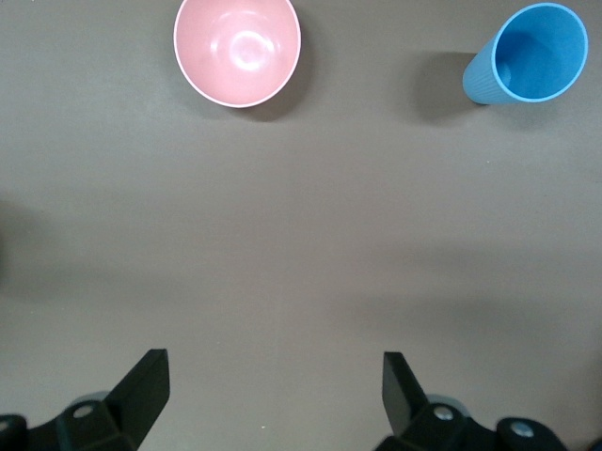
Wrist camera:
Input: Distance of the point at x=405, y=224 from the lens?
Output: 460 mm.
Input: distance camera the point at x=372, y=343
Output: 492 mm.
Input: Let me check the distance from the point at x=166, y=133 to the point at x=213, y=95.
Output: 91 mm.
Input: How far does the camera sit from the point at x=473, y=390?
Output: 497 mm.
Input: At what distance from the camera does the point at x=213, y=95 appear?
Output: 407 mm.
